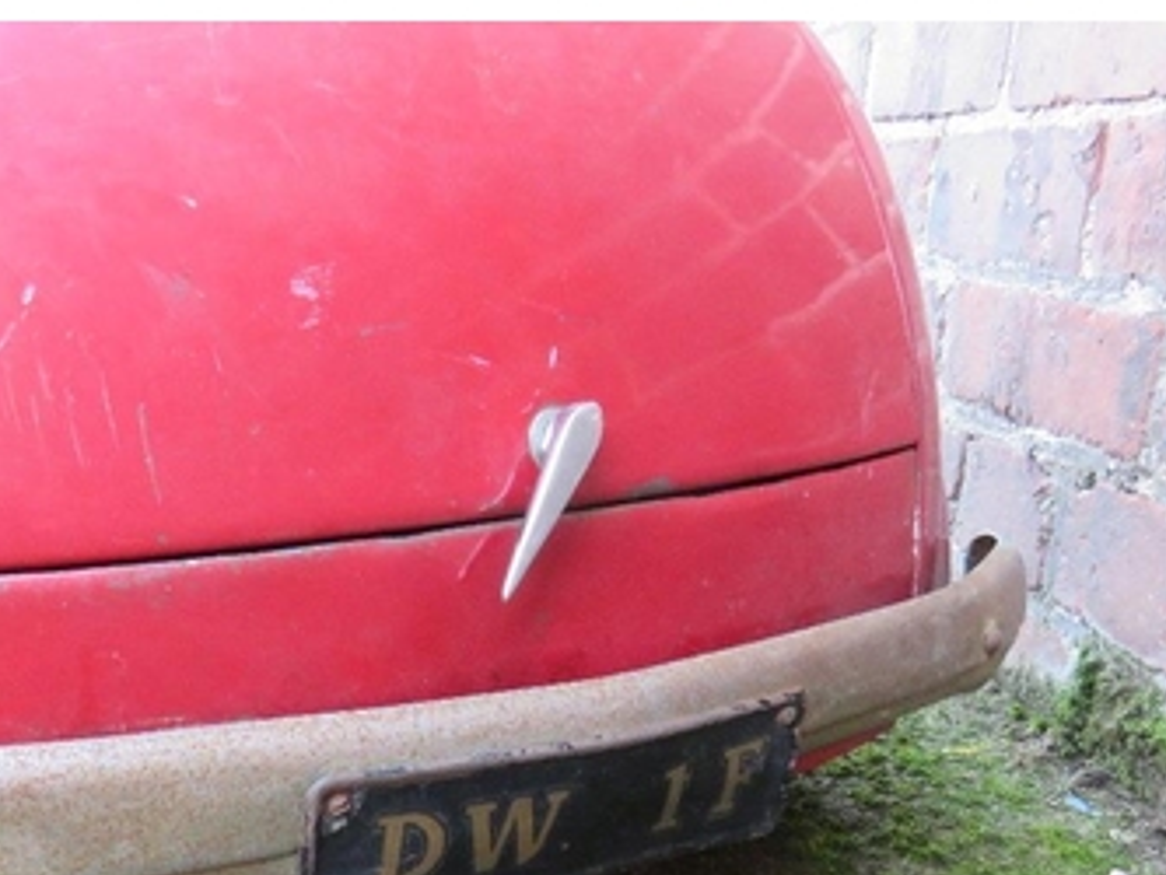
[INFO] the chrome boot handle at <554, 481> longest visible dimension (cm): 7.5
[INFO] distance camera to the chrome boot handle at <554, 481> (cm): 67.4
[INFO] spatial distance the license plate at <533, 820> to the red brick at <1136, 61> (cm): 58.7
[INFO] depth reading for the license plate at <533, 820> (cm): 68.3
